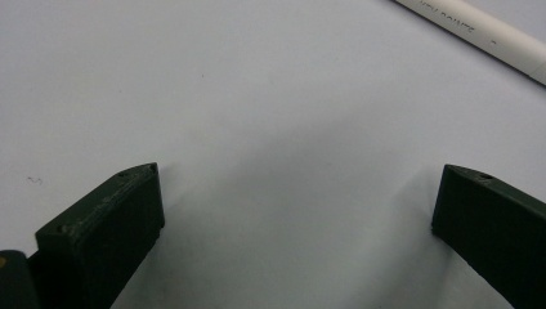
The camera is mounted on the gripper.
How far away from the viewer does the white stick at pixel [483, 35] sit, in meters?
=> 0.126 meters from the camera.
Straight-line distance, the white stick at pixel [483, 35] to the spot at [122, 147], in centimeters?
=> Around 16.6 centimeters, point to point.
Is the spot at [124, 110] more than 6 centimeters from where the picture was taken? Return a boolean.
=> True
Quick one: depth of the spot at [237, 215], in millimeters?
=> 101 millimeters, roughly.
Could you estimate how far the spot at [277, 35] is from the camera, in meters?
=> 0.140 meters.
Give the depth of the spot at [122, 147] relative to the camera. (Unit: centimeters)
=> Roughly 11.4 centimeters from the viewpoint.
